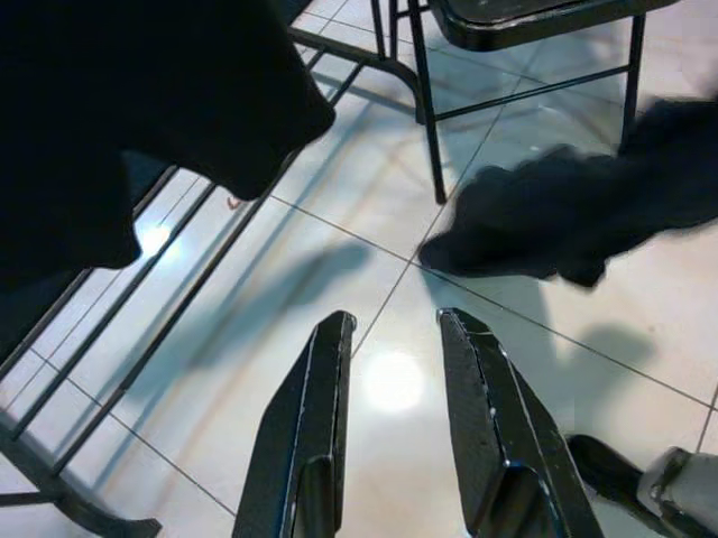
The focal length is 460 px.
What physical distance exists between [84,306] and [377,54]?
802 millimetres

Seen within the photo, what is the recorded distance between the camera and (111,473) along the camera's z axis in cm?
80.0

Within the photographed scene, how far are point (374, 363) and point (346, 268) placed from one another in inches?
8.02

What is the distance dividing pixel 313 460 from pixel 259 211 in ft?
3.177

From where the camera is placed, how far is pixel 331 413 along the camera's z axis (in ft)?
0.238

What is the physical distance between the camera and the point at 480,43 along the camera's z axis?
0.649 m

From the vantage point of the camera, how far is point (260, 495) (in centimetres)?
6.3

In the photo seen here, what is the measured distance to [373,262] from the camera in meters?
0.922

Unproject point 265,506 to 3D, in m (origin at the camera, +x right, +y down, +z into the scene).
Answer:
(-0.013, 0.033, 0.062)

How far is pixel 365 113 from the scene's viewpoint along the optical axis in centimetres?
108.5

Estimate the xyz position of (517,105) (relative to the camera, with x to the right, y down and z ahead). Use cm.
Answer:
(34.5, -35.6, 99.6)

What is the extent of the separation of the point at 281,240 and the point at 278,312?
161mm

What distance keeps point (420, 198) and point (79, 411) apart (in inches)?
31.25

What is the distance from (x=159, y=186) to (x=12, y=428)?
56.6 centimetres

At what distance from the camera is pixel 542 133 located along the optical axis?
3.142 feet

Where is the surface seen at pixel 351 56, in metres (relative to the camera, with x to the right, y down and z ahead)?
(-0.021, -0.435, 0.933)

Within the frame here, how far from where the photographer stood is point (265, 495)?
6.3cm

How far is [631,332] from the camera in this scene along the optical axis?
2.652 ft
